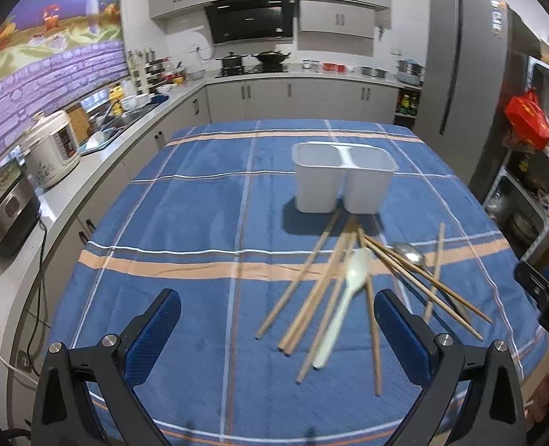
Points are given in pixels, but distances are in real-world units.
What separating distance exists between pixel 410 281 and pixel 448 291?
2.35 inches

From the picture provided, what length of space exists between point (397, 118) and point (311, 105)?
1041 mm

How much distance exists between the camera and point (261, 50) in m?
2.044

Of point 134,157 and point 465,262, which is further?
point 134,157

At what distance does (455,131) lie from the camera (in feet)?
3.921

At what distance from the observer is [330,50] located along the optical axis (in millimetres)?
2027

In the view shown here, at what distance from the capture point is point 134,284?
27.4 centimetres

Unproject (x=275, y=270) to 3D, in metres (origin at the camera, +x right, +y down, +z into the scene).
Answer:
(0.002, 0.061, 0.293)

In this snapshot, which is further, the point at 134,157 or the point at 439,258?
the point at 134,157

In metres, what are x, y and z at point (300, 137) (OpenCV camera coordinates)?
(0.070, -0.232, 0.586)

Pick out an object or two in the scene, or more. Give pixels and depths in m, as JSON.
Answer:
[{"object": "chopsticks", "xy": [317, 293], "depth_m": 0.263}, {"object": "table", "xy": [191, 207], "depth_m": 0.388}, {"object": "white two-compartment holder", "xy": [343, 178], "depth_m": 0.315}]

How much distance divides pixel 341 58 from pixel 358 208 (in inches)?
104.78

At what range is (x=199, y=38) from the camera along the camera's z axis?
1876 millimetres

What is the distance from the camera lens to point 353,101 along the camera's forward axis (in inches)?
78.75

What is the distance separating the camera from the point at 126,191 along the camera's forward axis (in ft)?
1.442

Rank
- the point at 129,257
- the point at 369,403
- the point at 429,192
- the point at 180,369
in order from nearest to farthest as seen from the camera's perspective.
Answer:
the point at 369,403, the point at 180,369, the point at 129,257, the point at 429,192

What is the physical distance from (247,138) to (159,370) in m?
0.564

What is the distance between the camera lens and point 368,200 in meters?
0.342
